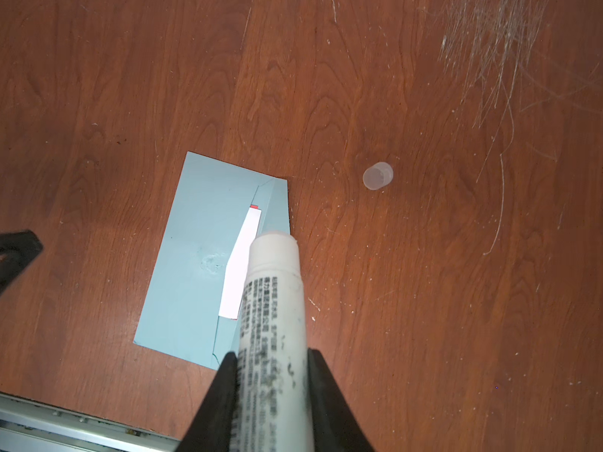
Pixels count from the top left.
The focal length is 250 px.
> Measure point x=388, y=249 to the white glue stick at x=274, y=298, straight line. Use inches. Format: JSON
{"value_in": 9.8}
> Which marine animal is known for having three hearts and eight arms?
The octopus is known for having three hearts and eight arms.
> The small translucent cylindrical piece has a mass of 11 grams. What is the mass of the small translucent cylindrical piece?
The mass of the small translucent cylindrical piece is 11 grams.
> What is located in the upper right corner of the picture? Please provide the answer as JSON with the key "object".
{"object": "bundle of fine pale strands"}
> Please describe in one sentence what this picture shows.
The picture shows a gripper holding a white cylindrical tube with printed text above a reddish-brown wood-grain surface, on which lie a blue-grey rectangular item with a white strip, a small translucent cylindrical piece and some fine pale strands.
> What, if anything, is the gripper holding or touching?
The gripper is holding a white cylindrical tube with dark printed text.
